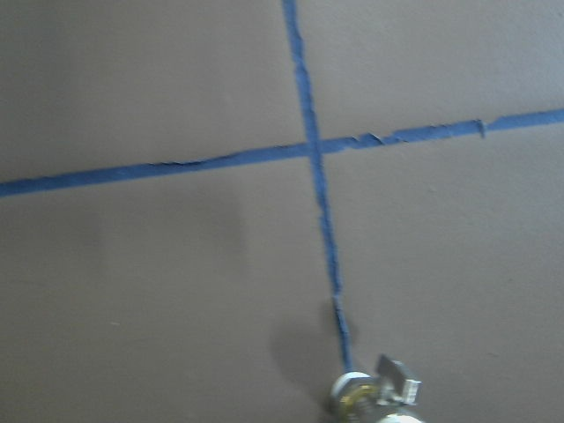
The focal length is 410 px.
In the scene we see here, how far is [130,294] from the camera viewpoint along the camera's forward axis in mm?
278

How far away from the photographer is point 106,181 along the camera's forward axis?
0.914 ft

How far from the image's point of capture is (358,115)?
0.29 meters

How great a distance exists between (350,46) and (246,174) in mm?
118

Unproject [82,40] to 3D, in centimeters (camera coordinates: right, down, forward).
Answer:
(-13.7, -11.9, 28.0)

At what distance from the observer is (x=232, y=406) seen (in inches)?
11.09

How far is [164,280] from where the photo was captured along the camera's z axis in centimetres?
28.0

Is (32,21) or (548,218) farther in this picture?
(548,218)

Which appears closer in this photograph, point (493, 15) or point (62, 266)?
point (62, 266)

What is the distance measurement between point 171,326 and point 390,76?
0.767ft

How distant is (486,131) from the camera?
0.979 feet

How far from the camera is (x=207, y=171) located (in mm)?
284

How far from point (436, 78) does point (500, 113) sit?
2.13 inches

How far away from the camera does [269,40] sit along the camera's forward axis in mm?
288

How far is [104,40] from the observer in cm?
28.1

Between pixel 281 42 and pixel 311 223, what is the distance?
0.423ft

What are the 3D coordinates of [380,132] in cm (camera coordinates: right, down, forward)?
(7.0, -5.8, 29.3)

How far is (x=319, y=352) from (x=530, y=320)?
15.7 cm

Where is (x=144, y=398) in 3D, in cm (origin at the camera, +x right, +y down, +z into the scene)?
(-9.3, 12.5, 27.8)

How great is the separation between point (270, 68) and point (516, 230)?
0.700 feet
